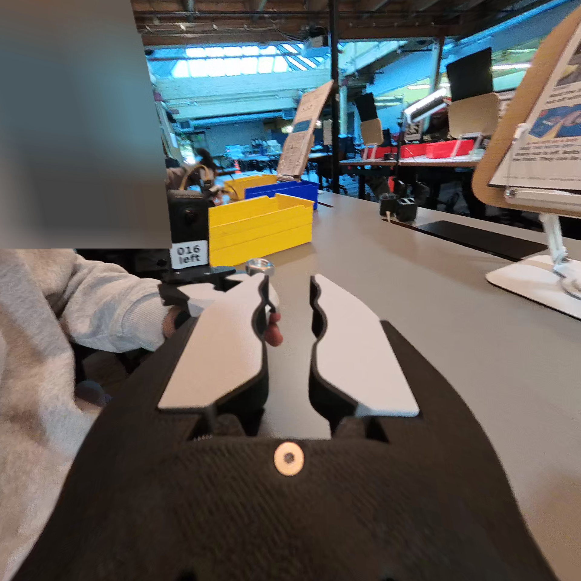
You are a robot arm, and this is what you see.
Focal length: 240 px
Question: How far is the document stand at <534, 126> from point <310, 111>?
A) 116 cm
B) 73 cm
Answer: A)

Question: What's the range from the camera to the document stand at <534, 126>?
A) 15 cm
B) 31 cm
Answer: B)

Question: What is the depth value of point <82, 419>?
A) 24 cm
B) 52 cm
Answer: A)

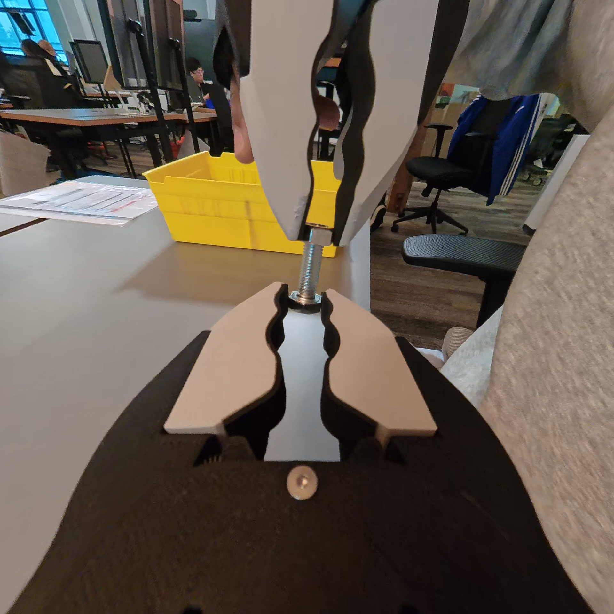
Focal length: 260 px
Question: How far is the grey table at <83, 315> from the yellow bin at <212, 212>?
A) 38 cm
B) 21 cm
Answer: B)

Question: What's the range from the camera to the yellow bin at <212, 212>?
A) 15 cm
B) 24 cm
C) 38 cm
D) 10 cm
Answer: C)

Question: What is the depth value of the grey table at <83, 315>?
A) 59 cm
B) 13 cm
C) 28 cm
Answer: C)

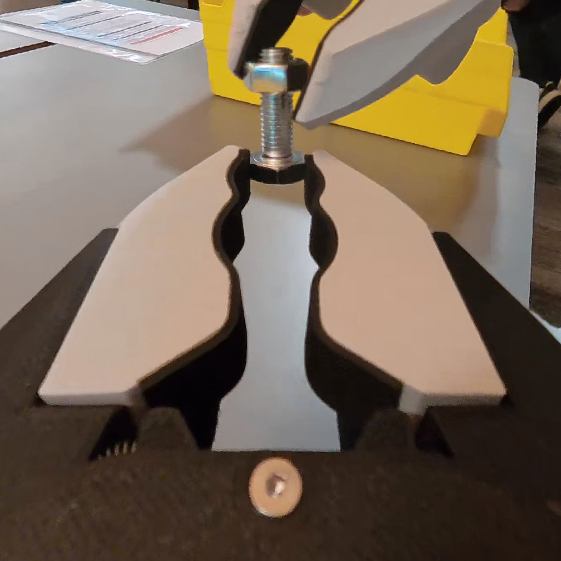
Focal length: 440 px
Question: How far is point <33, 281> from the yellow bin at <413, 110>?
A) 56 cm
B) 177 cm
C) 99 cm
D) 31 cm
Answer: D)

Question: What's the range from the camera to the silver nut at <270, 77>?
A) 11 cm
B) 7 cm
Answer: A)

Question: What is the depth value of the laminated sheet at <105, 24>?
A) 60 cm
B) 94 cm
C) 38 cm
Answer: A)

